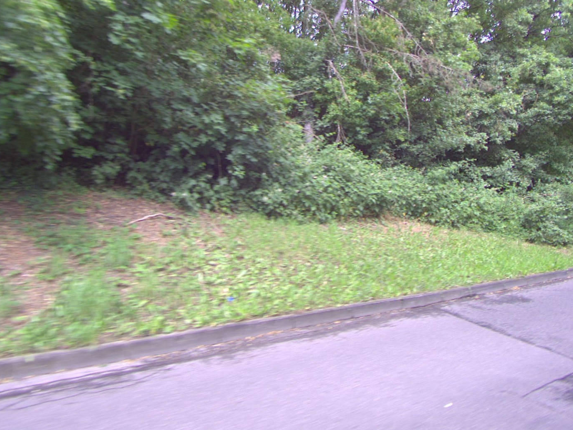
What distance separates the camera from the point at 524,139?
54.2 feet

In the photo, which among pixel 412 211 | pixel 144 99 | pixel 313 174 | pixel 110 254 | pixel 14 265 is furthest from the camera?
pixel 412 211

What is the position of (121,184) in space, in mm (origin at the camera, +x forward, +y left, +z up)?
(7783, 3232, 570)

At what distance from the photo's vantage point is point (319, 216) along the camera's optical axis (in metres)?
9.10

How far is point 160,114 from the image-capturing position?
7495mm

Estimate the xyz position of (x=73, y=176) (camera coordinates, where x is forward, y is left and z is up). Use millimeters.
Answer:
(7370, 3990, 696)

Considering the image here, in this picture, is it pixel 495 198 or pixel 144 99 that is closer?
pixel 144 99

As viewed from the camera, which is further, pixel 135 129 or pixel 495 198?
pixel 495 198

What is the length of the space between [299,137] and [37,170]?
22.8 feet

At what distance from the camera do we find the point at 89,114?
23.4 feet

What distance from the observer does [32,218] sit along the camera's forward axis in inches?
225

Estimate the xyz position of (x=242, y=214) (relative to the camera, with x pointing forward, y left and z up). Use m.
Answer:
(7.88, 0.85, 0.01)

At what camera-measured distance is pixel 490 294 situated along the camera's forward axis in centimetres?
724

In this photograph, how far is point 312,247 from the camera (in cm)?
739

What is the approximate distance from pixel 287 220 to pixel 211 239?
2078 millimetres

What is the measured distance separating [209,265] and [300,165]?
3.68 m

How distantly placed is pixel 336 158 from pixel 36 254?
23.4ft

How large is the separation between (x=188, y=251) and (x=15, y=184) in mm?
3345

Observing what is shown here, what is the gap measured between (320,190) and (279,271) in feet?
11.5

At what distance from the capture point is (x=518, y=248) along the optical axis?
10.9m

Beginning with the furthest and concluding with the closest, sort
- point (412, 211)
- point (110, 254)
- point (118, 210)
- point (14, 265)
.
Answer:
point (412, 211)
point (118, 210)
point (110, 254)
point (14, 265)

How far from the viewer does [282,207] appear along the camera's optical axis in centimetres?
855

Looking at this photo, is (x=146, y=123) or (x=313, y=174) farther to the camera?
(x=313, y=174)
